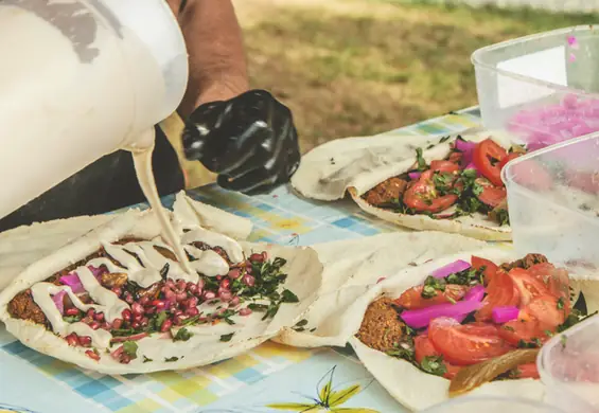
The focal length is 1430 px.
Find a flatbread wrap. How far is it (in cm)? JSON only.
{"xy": [419, 181], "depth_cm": 153.6}
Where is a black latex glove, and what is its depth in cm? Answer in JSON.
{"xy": [244, 141], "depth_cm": 143.3}
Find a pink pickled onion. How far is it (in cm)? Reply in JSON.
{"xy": [438, 312], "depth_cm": 124.6}
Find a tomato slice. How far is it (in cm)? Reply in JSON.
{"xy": [467, 341], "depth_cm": 120.7}
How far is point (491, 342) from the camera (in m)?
1.212
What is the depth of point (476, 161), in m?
1.563
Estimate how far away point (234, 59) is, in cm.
181.0
